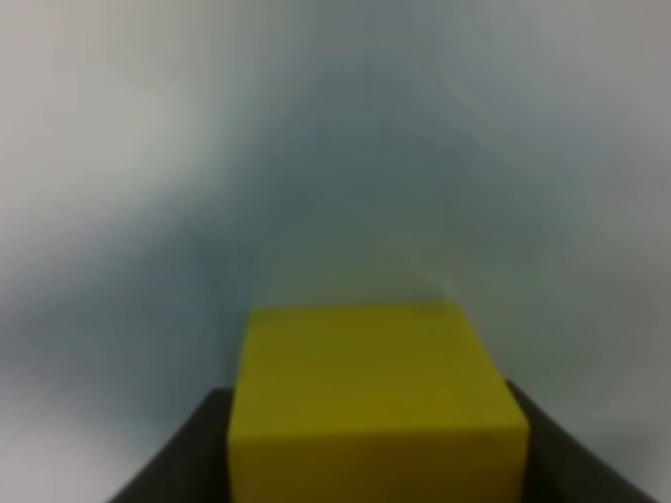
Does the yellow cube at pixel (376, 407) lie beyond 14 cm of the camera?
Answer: No
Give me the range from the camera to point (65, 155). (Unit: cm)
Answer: Roughly 10.9 cm
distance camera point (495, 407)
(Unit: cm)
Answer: Roughly 10.5 cm
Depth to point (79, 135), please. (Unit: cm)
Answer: Roughly 10.8 cm
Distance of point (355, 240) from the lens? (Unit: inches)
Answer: Roughly 4.7 in
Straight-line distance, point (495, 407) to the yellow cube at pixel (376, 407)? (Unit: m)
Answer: Roughly 0.019 m
